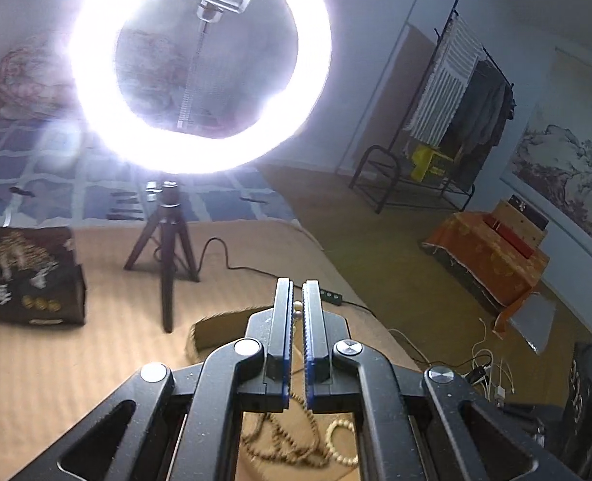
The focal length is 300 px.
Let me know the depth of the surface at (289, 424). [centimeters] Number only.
31.9
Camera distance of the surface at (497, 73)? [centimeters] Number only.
165.4
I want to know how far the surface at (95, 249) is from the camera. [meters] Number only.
0.414
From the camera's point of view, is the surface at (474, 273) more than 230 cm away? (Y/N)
N.
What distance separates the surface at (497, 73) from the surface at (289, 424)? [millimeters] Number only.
2562
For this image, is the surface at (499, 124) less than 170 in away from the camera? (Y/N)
Y.
